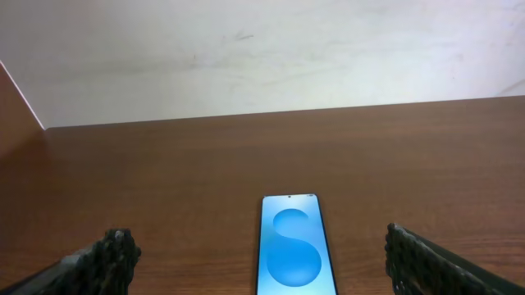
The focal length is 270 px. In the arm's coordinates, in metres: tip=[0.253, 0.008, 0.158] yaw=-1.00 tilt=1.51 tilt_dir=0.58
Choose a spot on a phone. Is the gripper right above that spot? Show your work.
Phone: at (296, 251)
Where the gripper would land: below the image
Offset right in the image ~ 0.024 m
Offset up in the image ~ 0.126 m
Image right, in the arm's axes = (cos(yaw), sin(yaw)) = (cos(-1.00), sin(-1.00)) = (0.540, -0.841)
Image up, in the arm's axes = (-sin(yaw), cos(yaw)) = (0.841, 0.540)
Move = offset right * image right + offset up * image up = 0.024 * (0.540, -0.841) + 0.126 * (0.841, 0.540) = (0.119, 0.048) m
Goal = tip + move = (0.253, 0.008) + (0.119, 0.048) = (0.372, 0.056) m
Length of the move = sqrt(0.119**2 + 0.048**2) = 0.128 m
Lined up (within 0.02 m)? 0.128 >= 0.02, so no
